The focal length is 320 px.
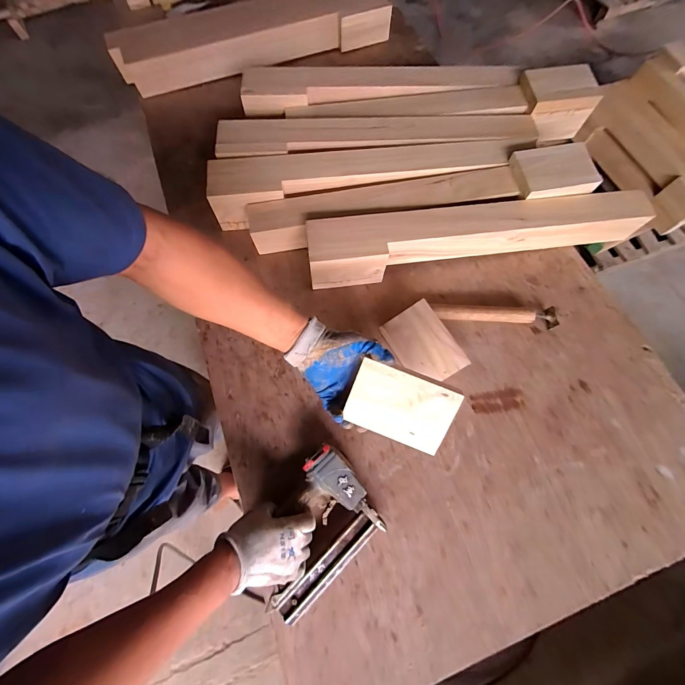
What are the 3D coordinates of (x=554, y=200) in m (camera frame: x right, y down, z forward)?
(0.445, -0.299, 0.671)

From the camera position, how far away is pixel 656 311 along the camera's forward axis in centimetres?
163.0

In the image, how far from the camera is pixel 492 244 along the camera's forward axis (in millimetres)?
690

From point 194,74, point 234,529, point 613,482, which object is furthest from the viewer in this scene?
point 194,74

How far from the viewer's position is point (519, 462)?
590mm

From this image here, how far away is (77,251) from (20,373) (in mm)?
113

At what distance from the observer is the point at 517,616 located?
507 millimetres

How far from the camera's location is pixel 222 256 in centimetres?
38.7

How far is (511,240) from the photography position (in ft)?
2.266

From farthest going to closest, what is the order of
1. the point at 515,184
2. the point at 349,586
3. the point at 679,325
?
the point at 679,325, the point at 515,184, the point at 349,586

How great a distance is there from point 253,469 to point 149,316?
1410 mm

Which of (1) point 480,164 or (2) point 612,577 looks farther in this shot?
(1) point 480,164

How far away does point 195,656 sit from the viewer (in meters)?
1.189

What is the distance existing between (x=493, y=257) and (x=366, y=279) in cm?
30.4

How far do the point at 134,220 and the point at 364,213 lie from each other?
44.4cm

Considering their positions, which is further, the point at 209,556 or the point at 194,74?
the point at 194,74

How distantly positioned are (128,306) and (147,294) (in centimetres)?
11.1

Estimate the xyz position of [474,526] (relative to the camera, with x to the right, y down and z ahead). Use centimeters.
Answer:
(22.9, 31.9, 55.5)

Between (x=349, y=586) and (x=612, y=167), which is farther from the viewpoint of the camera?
(x=612, y=167)

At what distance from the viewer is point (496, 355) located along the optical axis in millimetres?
661

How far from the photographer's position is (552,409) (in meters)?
0.624

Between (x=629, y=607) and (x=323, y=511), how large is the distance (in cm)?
186.7

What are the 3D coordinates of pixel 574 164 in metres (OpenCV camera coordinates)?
(0.485, -0.372, 0.669)
